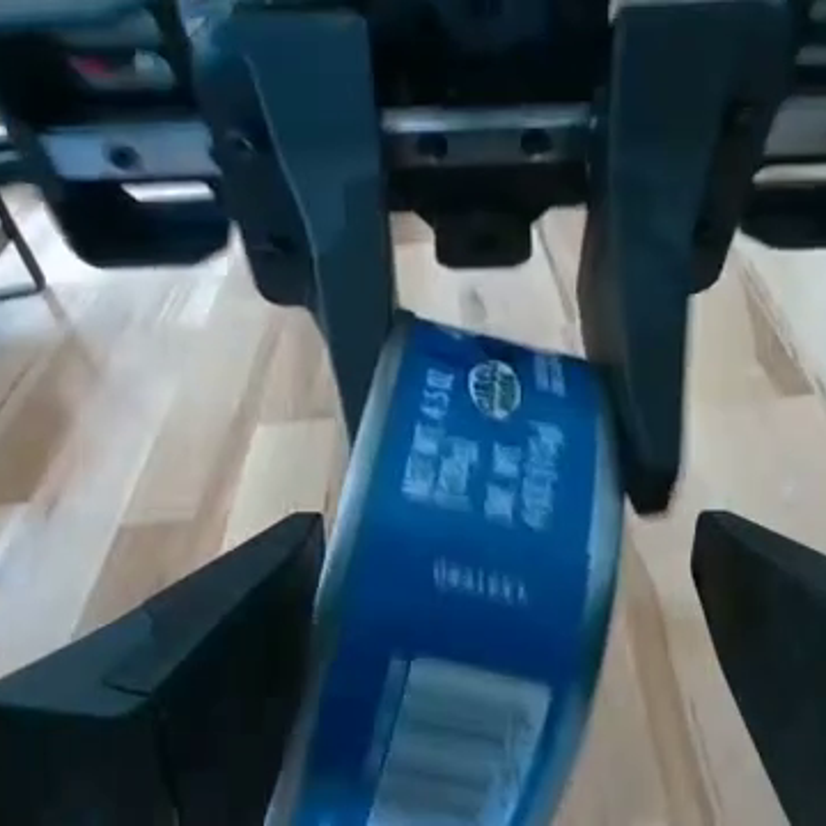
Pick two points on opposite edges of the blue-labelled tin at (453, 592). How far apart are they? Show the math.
Real span ≈ 3.3 cm
Opposite edges: (327, 565), (607, 625)
Span in the image = √((607 - 327)² + (625 - 565)²) = 286 px
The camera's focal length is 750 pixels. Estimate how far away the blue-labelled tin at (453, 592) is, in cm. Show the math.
Depth = focal length · real span / span in the image = 750 · 3.3 / 286 = 8.7 cm
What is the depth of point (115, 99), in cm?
14.1
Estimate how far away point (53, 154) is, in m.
0.142
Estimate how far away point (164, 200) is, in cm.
16.9
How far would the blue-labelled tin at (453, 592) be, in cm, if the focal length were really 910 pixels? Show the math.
Depth = focal length · real span / span in the image = 910 · 3.3 / 286 = 10.5 cm
